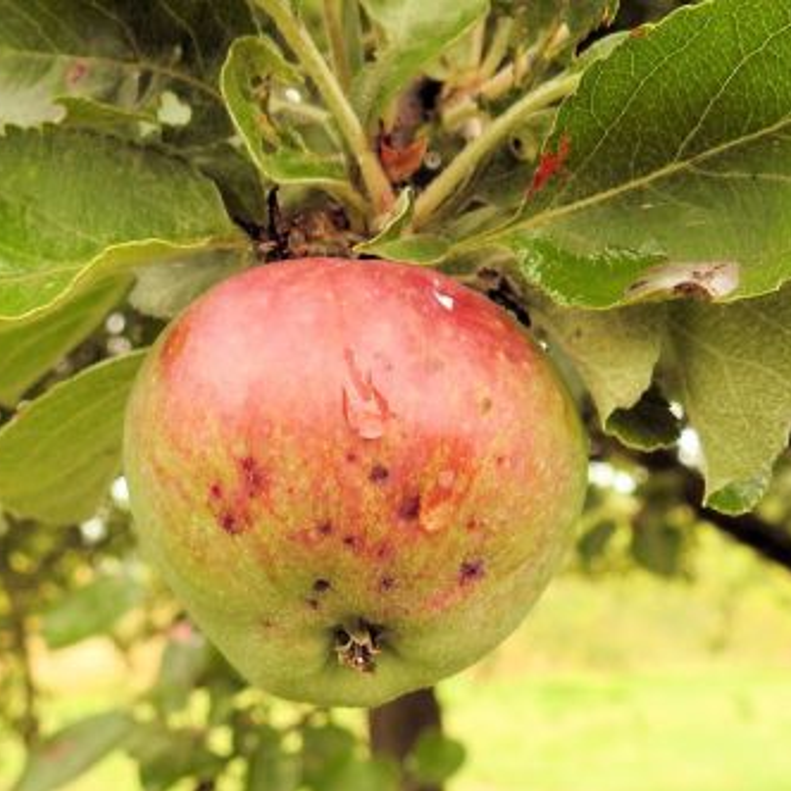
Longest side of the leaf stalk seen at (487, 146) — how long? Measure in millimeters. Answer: Approx. 36 mm.
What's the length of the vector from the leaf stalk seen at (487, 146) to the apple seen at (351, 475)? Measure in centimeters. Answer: Approx. 7 cm.
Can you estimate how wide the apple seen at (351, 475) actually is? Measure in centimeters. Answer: Approx. 7 cm.
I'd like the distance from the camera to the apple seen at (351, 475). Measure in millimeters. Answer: Approx. 302 mm.
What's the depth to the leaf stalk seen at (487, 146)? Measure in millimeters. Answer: Approx. 337 mm.
